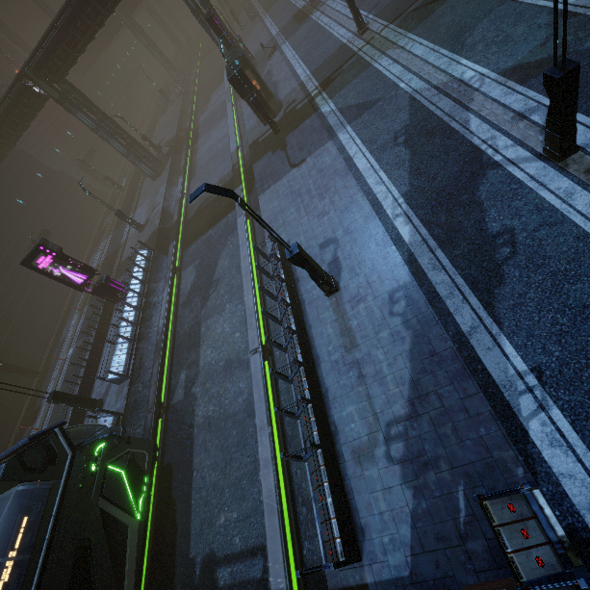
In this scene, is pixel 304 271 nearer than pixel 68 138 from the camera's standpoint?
Yes

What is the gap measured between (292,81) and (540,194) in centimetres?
2118

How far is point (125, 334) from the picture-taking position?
18442mm

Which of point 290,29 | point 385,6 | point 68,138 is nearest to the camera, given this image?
point 385,6

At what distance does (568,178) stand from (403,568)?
406 inches

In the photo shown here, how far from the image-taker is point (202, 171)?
2898 centimetres

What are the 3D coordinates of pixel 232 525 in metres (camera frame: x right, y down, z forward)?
(-2.11, 7.79, 10.28)

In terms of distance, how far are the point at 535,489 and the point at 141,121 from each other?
7510 centimetres

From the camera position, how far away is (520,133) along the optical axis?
381 inches

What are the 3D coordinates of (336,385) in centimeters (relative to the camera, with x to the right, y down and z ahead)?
(125, 274, 927)

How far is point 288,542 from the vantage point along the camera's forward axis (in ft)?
28.7

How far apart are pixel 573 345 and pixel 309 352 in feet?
21.8

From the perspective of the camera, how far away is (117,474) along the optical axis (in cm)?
1123

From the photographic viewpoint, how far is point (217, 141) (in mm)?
30783

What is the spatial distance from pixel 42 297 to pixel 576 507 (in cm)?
3832

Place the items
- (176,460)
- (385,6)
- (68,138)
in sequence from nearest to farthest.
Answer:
(176,460)
(385,6)
(68,138)

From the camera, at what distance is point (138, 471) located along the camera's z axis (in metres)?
11.9

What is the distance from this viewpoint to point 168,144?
123 ft

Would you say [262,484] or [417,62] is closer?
[262,484]

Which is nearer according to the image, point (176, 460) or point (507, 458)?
point (507, 458)

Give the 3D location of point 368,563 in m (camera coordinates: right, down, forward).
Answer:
(1.62, 5.97, 6.76)

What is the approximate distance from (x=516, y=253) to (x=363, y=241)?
4.78 m

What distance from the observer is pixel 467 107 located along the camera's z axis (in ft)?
38.0
